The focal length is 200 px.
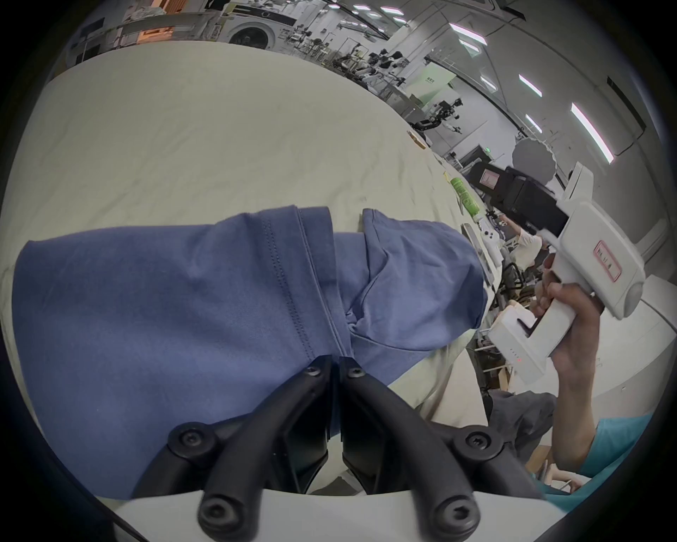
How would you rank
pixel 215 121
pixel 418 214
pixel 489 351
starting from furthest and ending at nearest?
pixel 489 351 → pixel 418 214 → pixel 215 121

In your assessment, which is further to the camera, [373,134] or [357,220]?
[373,134]

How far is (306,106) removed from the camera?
26.2 cm

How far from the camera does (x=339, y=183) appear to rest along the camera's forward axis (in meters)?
0.208

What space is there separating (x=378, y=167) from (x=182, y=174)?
10.60 inches

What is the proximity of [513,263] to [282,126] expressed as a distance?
2.655 m

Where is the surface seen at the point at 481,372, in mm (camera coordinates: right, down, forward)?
(1284, 917, 1357)

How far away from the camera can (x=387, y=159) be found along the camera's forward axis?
331 millimetres

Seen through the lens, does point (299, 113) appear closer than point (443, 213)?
Yes

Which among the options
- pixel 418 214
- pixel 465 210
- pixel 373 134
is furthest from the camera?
pixel 465 210

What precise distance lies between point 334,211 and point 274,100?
22.2cm

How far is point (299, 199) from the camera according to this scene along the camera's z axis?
0.535ft

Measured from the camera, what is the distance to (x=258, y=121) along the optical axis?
17.7 cm

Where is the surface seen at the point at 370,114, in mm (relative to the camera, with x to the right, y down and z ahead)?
(93, -462, 467)

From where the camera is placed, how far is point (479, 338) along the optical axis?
59.89 inches

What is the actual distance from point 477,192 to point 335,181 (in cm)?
330.0

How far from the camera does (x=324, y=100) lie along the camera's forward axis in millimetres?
326

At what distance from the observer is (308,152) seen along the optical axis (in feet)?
0.658

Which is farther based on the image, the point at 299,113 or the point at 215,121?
the point at 299,113

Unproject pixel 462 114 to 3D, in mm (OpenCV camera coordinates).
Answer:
(2613, -3335, 2831)

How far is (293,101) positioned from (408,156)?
314 mm

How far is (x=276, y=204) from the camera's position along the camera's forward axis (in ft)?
0.482

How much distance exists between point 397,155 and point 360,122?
11.0 cm
